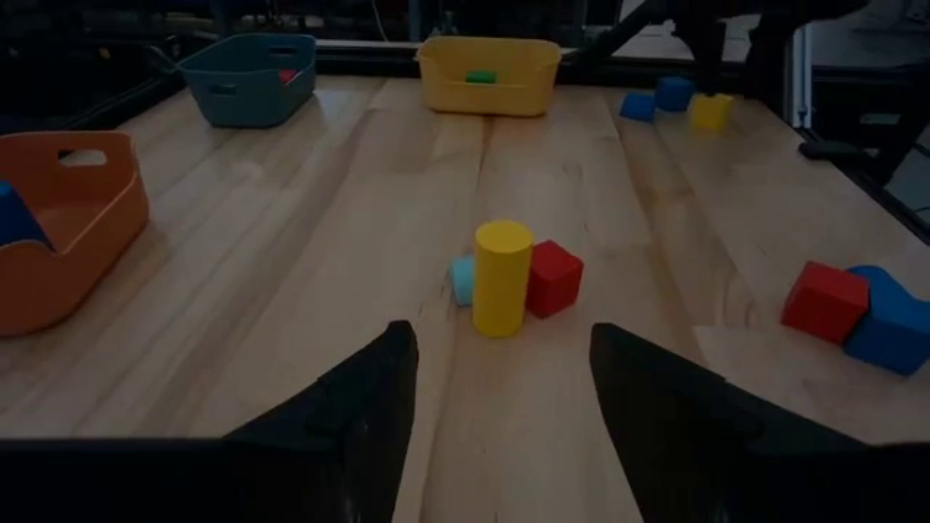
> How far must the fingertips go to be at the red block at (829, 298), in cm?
approximately 23.1 centimetres
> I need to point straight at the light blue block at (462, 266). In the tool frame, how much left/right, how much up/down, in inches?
0.6 inches to the left; 1.6 inches down
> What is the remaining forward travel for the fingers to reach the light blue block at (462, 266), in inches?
approximately 6.6 inches
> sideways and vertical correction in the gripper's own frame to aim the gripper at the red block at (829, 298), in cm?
18.3 centimetres to the right; 4.6 centimetres down
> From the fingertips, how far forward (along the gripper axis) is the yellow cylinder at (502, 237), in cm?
approximately 12.7 centimetres
